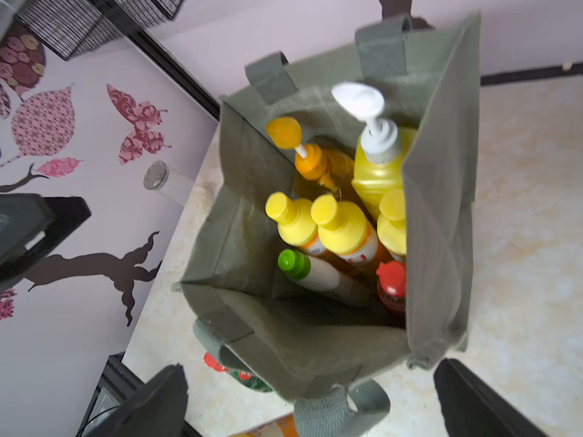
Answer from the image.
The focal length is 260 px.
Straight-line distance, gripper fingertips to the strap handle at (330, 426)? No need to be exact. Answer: about 3 inches
